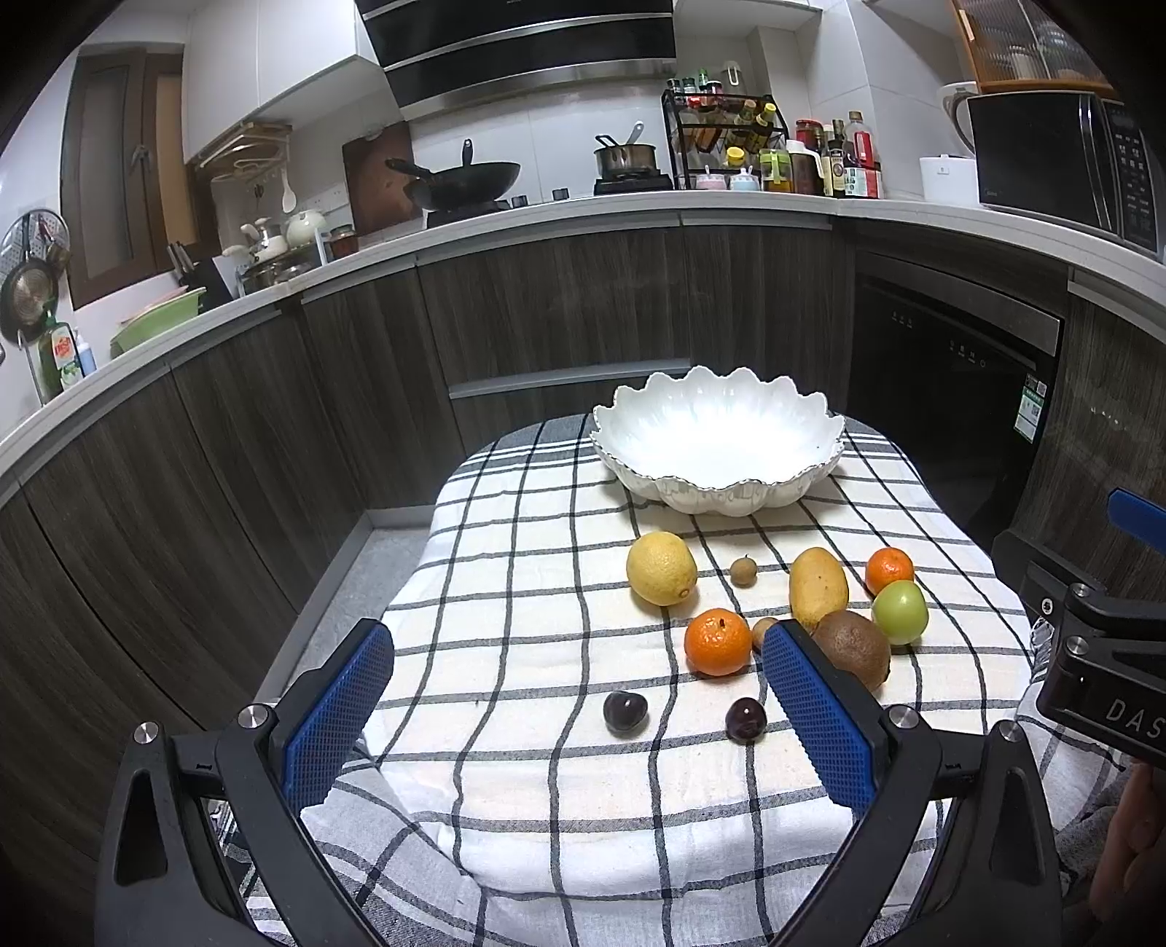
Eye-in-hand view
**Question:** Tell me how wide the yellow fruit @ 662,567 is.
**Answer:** Approximately 5.4 cm

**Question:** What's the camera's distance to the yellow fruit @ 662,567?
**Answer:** Approximately 32.5 cm

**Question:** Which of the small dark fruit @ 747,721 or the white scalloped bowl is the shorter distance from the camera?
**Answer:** The small dark fruit

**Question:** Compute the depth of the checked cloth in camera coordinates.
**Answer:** Approximately 22.1 cm

